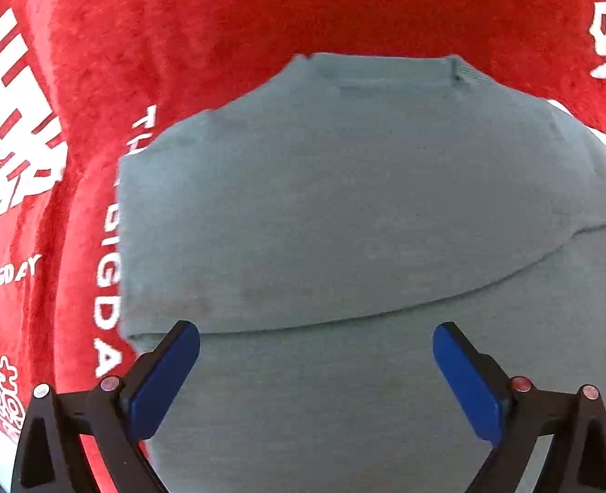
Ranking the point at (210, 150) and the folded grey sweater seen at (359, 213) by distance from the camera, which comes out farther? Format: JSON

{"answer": "point at (210, 150)"}

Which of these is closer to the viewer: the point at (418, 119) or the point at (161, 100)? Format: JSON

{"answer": "point at (418, 119)"}

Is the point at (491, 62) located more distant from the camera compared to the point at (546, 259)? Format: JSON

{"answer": true}

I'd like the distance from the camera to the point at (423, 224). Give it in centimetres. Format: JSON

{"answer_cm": 15.5}

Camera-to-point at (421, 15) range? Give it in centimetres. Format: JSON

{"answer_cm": 16.1}

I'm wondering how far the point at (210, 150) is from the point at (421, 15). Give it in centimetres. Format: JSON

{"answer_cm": 20.7}

